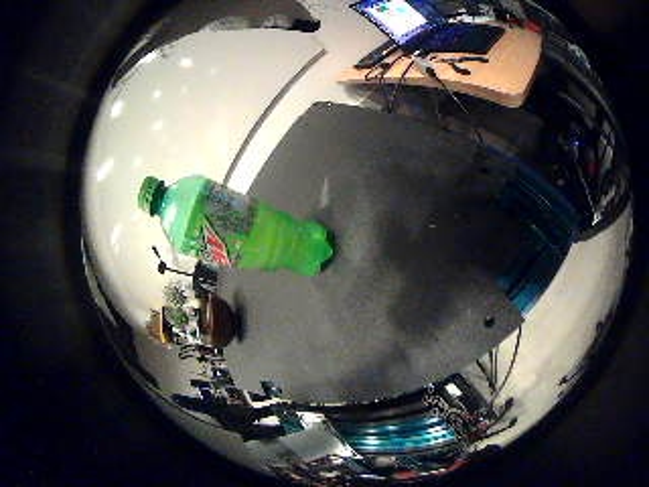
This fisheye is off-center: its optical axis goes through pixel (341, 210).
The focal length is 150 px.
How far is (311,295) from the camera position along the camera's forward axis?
0.194 m

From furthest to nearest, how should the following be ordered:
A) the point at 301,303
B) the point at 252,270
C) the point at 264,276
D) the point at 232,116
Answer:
the point at 232,116, the point at 252,270, the point at 264,276, the point at 301,303

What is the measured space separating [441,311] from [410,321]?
2.9 cm

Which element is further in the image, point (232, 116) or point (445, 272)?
point (232, 116)

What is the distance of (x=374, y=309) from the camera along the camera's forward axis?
13.7 cm

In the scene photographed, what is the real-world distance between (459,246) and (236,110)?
0.923 meters

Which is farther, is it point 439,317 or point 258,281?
point 258,281

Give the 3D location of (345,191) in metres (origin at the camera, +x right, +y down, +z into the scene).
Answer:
(-0.010, -0.026, 0.227)

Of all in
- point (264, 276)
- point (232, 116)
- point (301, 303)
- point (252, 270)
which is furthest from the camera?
point (232, 116)

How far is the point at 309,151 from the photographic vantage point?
15.03 inches

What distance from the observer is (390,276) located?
142 millimetres

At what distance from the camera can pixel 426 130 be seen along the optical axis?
6.89 inches

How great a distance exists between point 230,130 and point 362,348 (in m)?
0.935

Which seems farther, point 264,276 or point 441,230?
point 264,276

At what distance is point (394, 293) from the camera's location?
13.3 centimetres

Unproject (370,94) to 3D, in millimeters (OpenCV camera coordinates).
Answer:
(101, -658, 751)

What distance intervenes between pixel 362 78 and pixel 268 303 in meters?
0.692

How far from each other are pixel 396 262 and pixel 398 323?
0.059 meters

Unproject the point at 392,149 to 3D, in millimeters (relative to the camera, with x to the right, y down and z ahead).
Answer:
(55, -83, 201)

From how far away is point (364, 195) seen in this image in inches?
7.93

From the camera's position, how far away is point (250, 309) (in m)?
0.297

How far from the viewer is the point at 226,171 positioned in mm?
683

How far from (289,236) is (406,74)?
422mm
